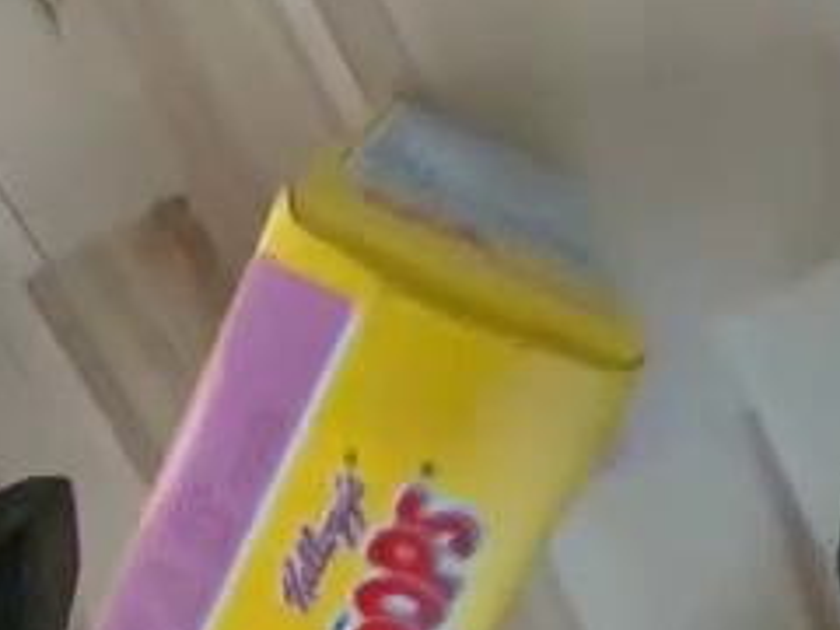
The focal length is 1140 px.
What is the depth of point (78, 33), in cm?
24.0
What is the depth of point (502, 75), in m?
0.23
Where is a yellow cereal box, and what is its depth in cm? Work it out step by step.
Position in the image: (428, 348)
Edge pixels: (200, 383), (545, 536)
Size in the image = √((545 - 200)² + (536 - 383)²) = 377 px
Real size ≈ 4.3 cm
Distance = focal length × real size / size in the image = 1140 × 4.3 / 377 = 13.0 cm
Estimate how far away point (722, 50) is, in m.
0.23
